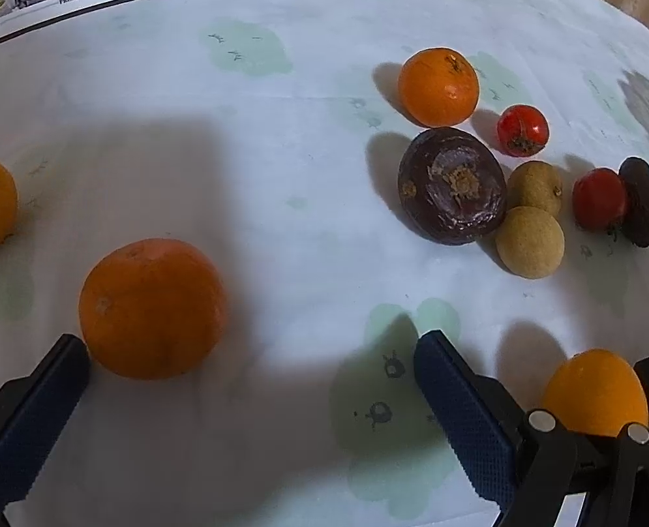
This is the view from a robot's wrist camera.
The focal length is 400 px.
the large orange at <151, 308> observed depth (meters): 0.08
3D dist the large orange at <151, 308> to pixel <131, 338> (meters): 0.01
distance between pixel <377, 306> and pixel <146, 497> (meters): 0.09
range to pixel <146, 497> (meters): 0.09
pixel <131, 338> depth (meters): 0.08
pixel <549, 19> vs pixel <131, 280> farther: pixel <549, 19>
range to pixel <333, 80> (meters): 0.19
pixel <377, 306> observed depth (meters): 0.13
